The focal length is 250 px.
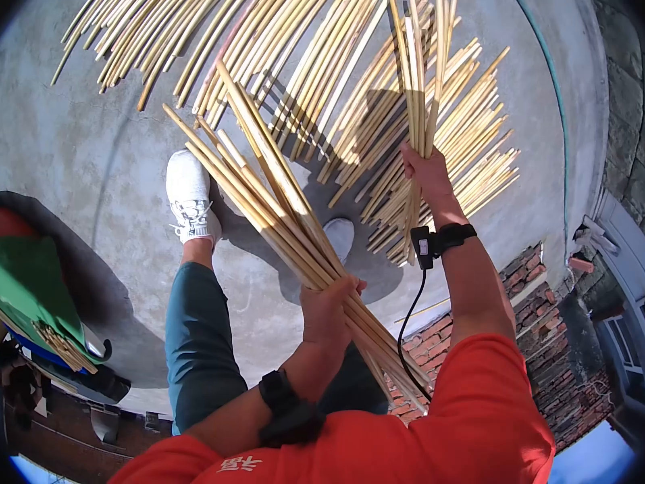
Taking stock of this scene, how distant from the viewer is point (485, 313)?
26.8cm

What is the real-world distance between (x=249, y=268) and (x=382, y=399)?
0.522 m

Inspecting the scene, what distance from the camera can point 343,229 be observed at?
62.7cm

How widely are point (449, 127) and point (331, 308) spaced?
51.7cm

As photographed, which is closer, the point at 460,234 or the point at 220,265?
the point at 460,234

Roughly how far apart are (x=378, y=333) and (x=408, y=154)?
28.9 cm

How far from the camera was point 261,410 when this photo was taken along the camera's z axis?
21.6 cm

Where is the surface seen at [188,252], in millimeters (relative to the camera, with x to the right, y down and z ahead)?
(-263, 20, 435)

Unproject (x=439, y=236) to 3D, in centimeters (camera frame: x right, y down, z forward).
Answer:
(18.2, -0.8, 35.6)

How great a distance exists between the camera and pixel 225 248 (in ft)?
2.105

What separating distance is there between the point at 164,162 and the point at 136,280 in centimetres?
44.0

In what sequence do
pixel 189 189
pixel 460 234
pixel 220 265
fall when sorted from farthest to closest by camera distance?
1. pixel 220 265
2. pixel 189 189
3. pixel 460 234

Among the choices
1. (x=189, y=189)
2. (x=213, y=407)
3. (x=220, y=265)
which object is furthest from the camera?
(x=220, y=265)

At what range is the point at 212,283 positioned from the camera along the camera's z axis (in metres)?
0.423

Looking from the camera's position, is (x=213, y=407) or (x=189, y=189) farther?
(x=189, y=189)

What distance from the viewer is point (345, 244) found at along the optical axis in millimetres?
657

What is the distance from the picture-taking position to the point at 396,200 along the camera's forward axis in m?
0.647

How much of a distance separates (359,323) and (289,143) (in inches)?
14.36

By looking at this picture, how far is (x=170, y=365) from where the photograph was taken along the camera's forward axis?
0.927 ft

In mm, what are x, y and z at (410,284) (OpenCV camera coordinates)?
(389, 191, 1045)

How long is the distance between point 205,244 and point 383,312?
3.041 feet

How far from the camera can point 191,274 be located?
39.6 centimetres
